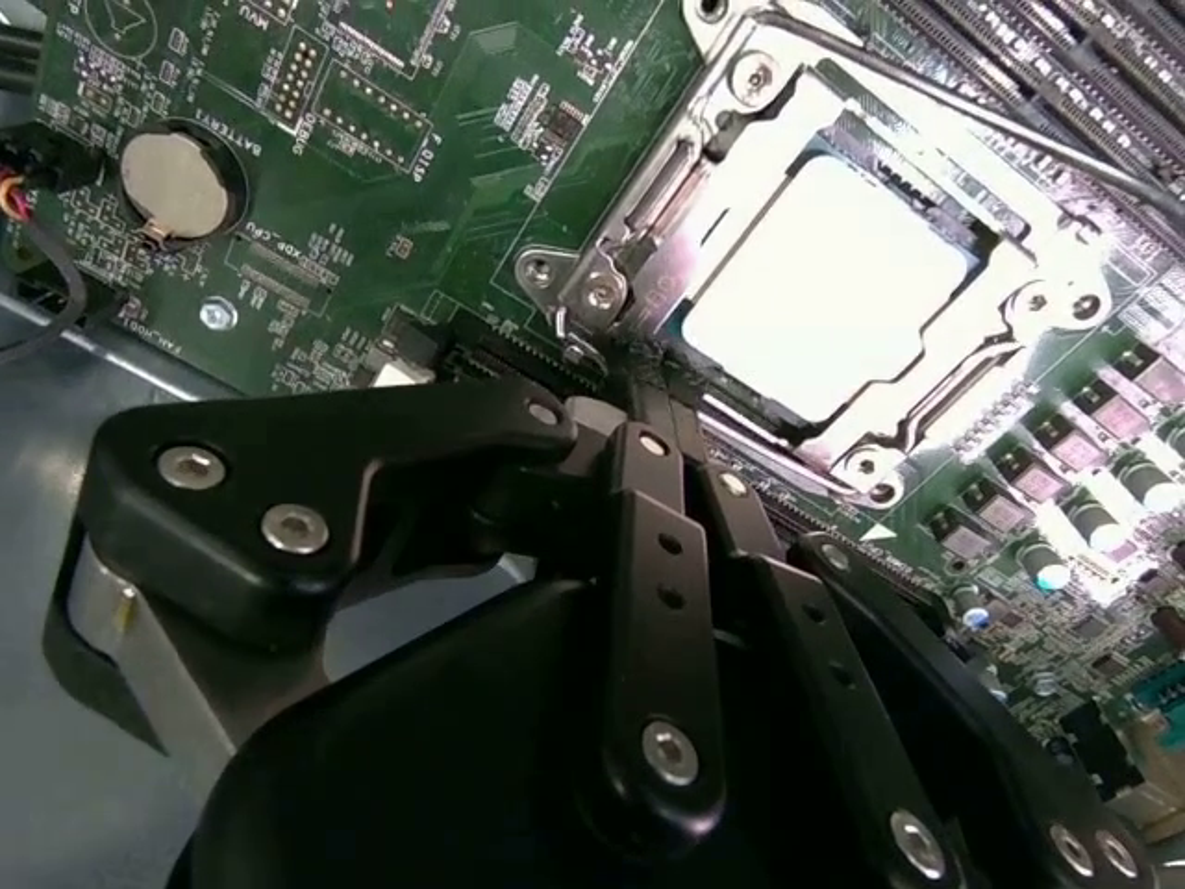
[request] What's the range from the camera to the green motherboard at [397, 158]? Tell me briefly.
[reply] Approximately 5in.
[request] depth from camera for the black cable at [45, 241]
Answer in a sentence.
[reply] The black cable at [45, 241] sits about 5in away.
